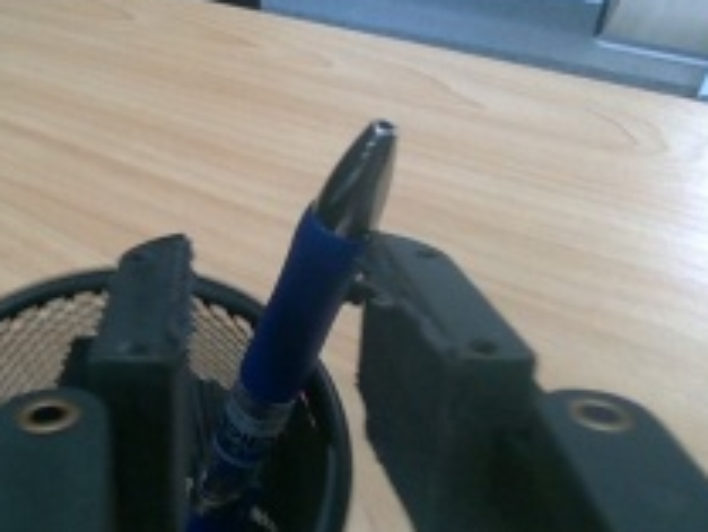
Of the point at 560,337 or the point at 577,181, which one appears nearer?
the point at 560,337

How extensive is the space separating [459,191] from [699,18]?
5.419 ft

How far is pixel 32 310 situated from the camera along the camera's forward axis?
0.146m

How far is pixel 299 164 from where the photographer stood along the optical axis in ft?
1.121

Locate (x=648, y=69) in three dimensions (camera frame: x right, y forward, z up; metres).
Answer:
(0.579, 1.603, 0.397)

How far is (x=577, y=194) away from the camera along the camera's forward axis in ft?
1.081

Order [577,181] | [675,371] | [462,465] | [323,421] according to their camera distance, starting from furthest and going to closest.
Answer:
1. [577,181]
2. [675,371]
3. [323,421]
4. [462,465]

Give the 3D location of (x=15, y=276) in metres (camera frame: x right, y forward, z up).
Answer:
(-0.139, 0.285, -0.004)

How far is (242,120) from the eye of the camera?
0.367m

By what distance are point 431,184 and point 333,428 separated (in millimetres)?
233

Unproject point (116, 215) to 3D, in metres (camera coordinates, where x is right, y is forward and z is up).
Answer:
(-0.104, 0.313, 0.023)

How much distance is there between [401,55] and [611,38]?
142.3 centimetres

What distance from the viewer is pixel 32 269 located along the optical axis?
11.30 inches

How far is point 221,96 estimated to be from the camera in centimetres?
38.3

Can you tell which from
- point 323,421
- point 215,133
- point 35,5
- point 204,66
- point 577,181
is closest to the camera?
point 323,421

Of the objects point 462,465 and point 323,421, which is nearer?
point 462,465

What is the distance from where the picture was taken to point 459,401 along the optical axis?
2.97 inches

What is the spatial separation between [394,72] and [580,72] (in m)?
1.312

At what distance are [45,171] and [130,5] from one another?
0.596ft

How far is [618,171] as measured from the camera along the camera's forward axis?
0.341 m

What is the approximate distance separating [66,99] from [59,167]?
0.063 m

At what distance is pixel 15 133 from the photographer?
35.7 centimetres

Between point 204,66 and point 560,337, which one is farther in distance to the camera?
point 204,66
